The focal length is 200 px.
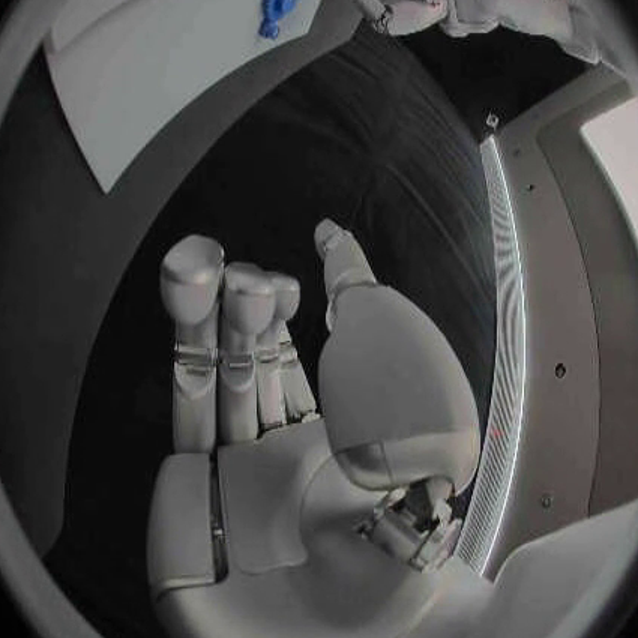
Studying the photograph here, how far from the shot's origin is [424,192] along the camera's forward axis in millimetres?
1000

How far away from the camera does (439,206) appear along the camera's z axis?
42.00 inches

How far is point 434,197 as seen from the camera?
105.4 centimetres

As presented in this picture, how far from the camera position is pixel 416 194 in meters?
0.96

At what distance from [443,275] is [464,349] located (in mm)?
390

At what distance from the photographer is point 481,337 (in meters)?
1.17

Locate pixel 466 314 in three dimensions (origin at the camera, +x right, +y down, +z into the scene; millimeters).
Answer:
(933, -10, 1084)

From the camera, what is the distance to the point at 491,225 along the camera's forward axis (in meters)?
1.62

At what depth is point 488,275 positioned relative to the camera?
4.514ft

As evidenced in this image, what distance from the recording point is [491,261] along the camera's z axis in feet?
4.80

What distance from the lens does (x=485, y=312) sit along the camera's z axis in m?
1.25

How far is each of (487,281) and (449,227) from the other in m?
0.65

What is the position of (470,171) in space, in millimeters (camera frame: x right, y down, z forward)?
(1626, -1232, 1558)

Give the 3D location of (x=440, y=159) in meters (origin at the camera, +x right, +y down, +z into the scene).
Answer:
(0.946, -0.973, 1.198)

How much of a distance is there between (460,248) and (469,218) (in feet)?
1.40
